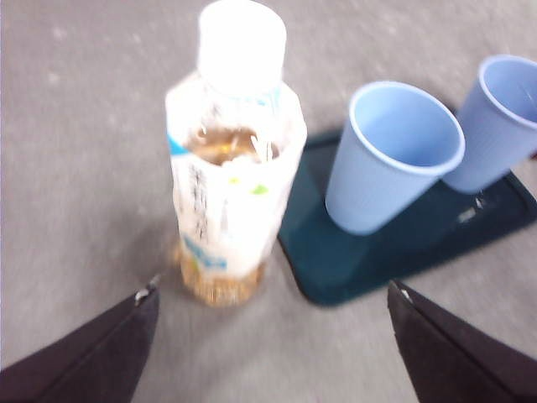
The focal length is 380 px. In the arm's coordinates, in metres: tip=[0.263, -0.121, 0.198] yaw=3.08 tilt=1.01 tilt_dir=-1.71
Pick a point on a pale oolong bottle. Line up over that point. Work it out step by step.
Pale oolong bottle: at (236, 123)
Where the gripper would land: (246, 398)
Error right in the picture ≈ -0.018 m
Error up in the picture ≈ 0.066 m
Picture right, in the arm's axes = (cos(yaw), sin(yaw)) = (cos(3.08), sin(3.08)) = (-0.998, 0.062)
Picture up, in the arm's axes = (-sin(yaw), cos(yaw)) = (-0.062, -0.998)
Move = error right · picture right + error up · picture up = -0.018 · (-0.998, 0.062) + 0.066 · (-0.062, -0.998) = (0.014, -0.067) m
New position = tip + move = (0.263, -0.121) + (0.014, -0.067) = (0.277, -0.188) m
Distance to move = √(0.014² + (-0.067)²) = 0.068 m
Lined up already (within 0.02 m)? 0.068 ≥ 0.02, so no
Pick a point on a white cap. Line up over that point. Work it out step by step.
White cap: at (243, 34)
Where the gripper would land: (246, 398)
Error right in the picture ≈ -0.017 m
Error up in the picture ≈ 0.078 m
Picture right, in the arm's axes = (cos(yaw), sin(yaw)) = (cos(3.08), sin(3.08)) = (-0.998, 0.062)
Picture up, in the arm's axes = (-sin(yaw), cos(yaw)) = (-0.062, -0.998)
Move = error right · picture right + error up · picture up = -0.017 · (-0.998, 0.062) + 0.078 · (-0.062, -0.998) = (0.012, -0.079) m
New position = tip + move = (0.263, -0.121) + (0.012, -0.079) = (0.275, -0.200) m
Distance to move = √(0.012² + (-0.079)²) = 0.080 m
Lined up already (within 0.02 m)? 0.080 ≥ 0.02, so no
